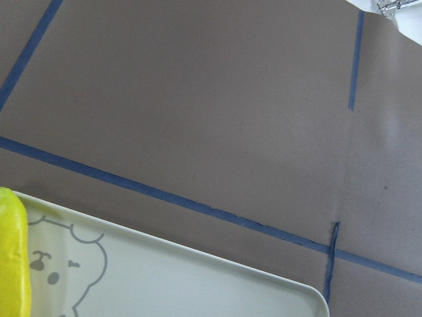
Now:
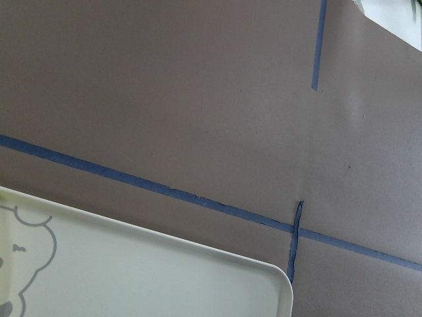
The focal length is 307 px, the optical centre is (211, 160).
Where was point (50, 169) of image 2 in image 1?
[102, 189]
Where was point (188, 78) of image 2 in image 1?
[228, 100]
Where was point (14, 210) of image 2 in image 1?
[70, 228]
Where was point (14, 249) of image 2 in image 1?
[69, 265]
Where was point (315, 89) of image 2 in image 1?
[352, 109]
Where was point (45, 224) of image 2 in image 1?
[97, 241]
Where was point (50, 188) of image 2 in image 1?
[102, 207]
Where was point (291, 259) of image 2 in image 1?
[327, 281]
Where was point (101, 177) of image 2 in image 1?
[148, 196]
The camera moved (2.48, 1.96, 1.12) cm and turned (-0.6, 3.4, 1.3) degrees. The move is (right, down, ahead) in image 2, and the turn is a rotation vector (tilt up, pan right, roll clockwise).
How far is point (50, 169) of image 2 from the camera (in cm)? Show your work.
In image 1: (102, 189)
Lens distortion: small
With the camera's turn undone = (102, 189) rotated by (0.6, -3.4, -1.3) degrees = (82, 189)
Parallax in x = 82 - 50 = 32 px
Pixels from centre = 82 - 211 = -129 px
Depth = (focal length · move right - pixels from centre · move ahead) / parallax = (307 · 2.48 - (-129) · 1.12) / 32 = (761.36 - (-144.48)) / 32 = 905.84 / 32 = 28.3 cm
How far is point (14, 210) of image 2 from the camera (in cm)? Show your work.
In image 1: (70, 228)
Lens distortion: small
With the camera's turn undone = (70, 228) rotated by (0.6, -3.4, -1.3) degrees = (49, 230)
Parallax in x = 49 - 14 = 35 px
Pixels from centre = 49 - 211 = -162 px
Depth = (focal length · move right - pixels from centre · move ahead) / parallax = (307 · 2.48 - (-162) · 1.12) / 35 = (761.36 - (-181.44)) / 35 = 942.8 / 35 = 26.9 cm
